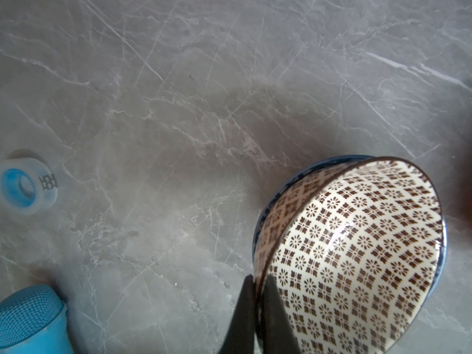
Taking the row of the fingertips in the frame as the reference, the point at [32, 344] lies below it.
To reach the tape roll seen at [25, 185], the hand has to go left.
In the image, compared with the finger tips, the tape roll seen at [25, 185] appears higher.
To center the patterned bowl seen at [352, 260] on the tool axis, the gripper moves 7.1 centimetres to the right and 3.8 centimetres down.
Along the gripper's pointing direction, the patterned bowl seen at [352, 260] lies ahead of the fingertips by 4.7 centimetres.
